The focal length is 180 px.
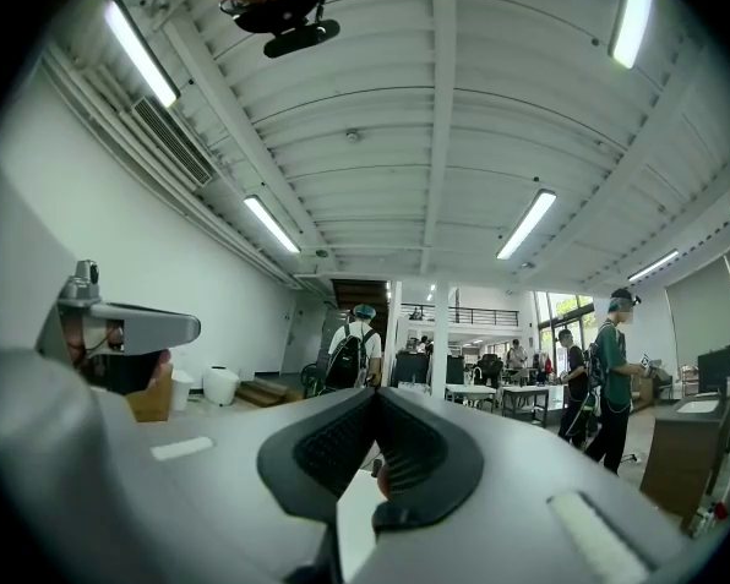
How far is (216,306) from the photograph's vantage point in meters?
2.607

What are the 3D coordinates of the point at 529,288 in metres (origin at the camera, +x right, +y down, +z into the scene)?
(3.148, -0.085, 2.795)

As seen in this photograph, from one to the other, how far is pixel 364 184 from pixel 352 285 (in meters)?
2.441

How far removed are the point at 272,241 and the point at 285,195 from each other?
1.432m

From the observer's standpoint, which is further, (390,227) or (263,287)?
(263,287)

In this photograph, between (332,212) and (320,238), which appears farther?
(320,238)

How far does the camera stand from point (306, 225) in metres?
2.459

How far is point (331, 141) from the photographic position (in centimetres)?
140.1

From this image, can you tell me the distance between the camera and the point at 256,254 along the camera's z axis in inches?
115.72

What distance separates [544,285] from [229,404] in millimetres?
5852

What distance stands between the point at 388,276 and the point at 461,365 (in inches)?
81.47

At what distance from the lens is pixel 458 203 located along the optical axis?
5.961ft

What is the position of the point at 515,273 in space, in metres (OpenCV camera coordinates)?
(2.807, -0.360, 2.856)

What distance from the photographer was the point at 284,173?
69.81 inches

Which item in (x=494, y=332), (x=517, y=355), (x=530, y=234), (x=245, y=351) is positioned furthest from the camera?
(x=494, y=332)

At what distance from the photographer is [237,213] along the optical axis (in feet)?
8.100

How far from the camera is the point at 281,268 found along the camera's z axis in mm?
3805
